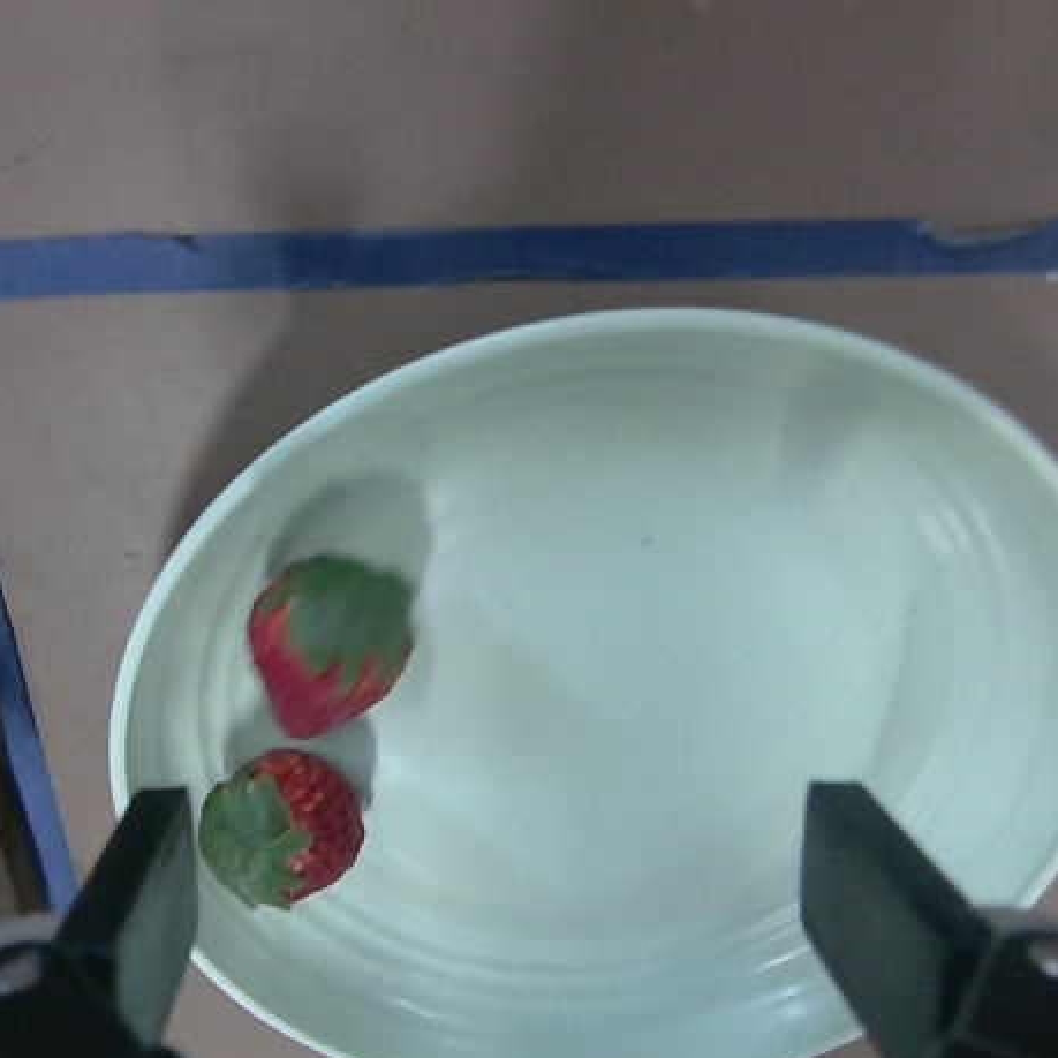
> To centre the strawberry seen at x=280, y=830 in the shot, which way should the camera pan, right or left?
left
> To put the strawberry seen at x=280, y=830 at the image centre by turning the camera, should the camera turn right or left?
left
